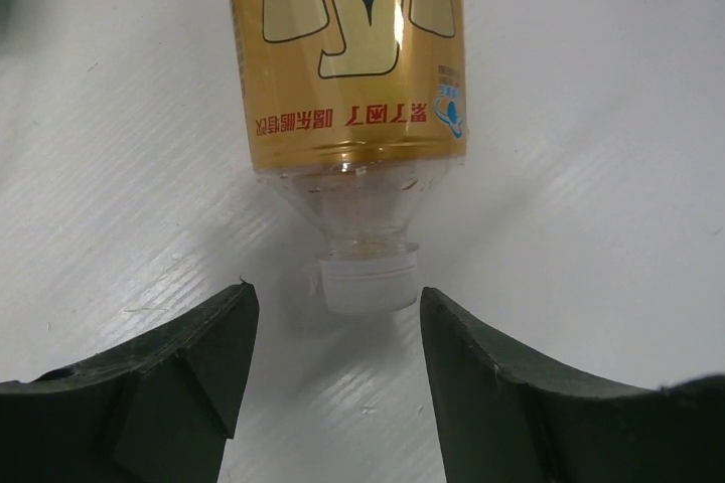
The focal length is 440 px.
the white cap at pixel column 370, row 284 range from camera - 13.3 centimetres
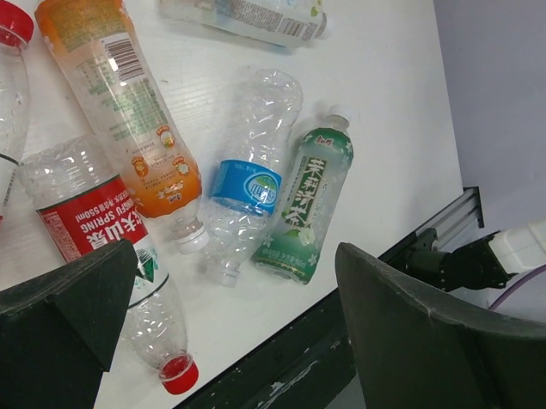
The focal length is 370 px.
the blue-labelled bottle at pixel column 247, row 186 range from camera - 35.2 centimetres
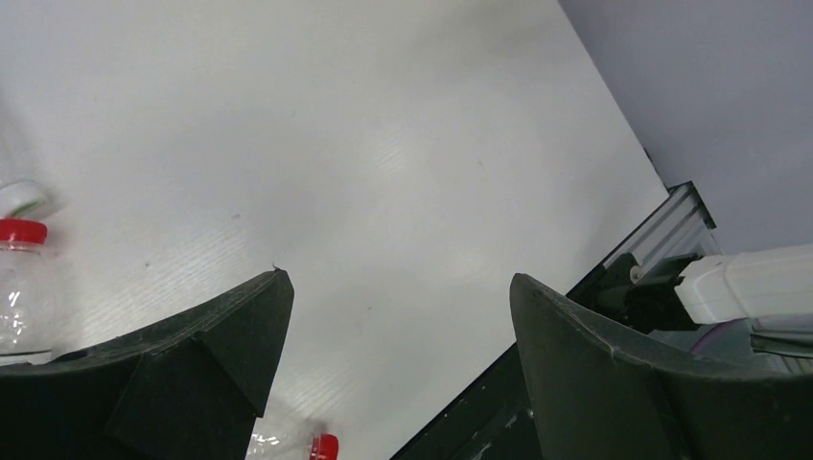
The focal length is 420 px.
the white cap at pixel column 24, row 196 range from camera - 32.4 centimetres
